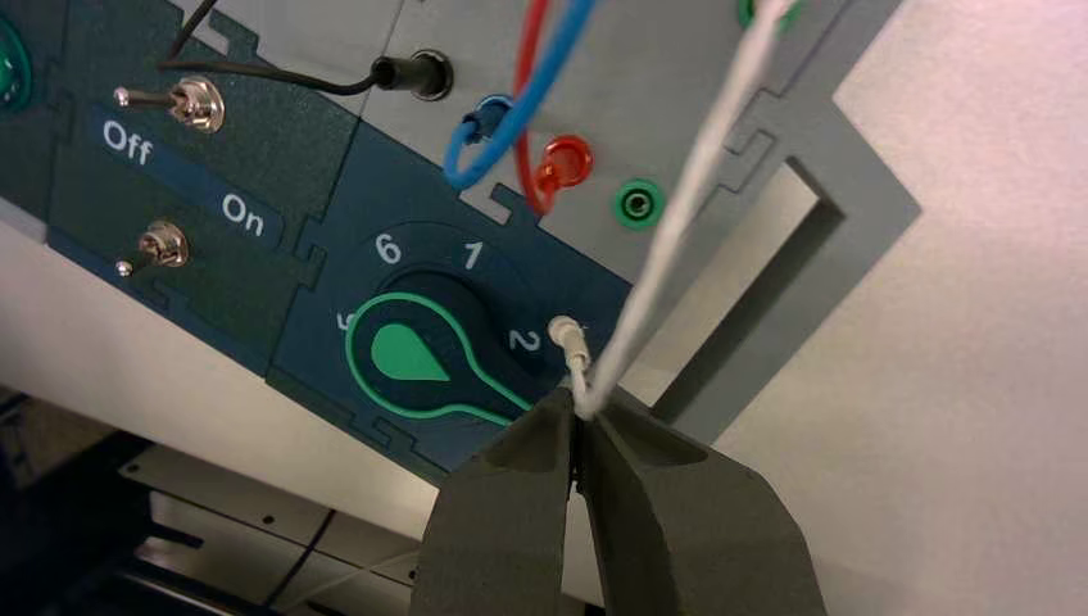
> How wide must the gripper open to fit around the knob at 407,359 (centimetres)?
4.4 centimetres
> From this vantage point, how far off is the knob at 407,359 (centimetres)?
16.3 centimetres
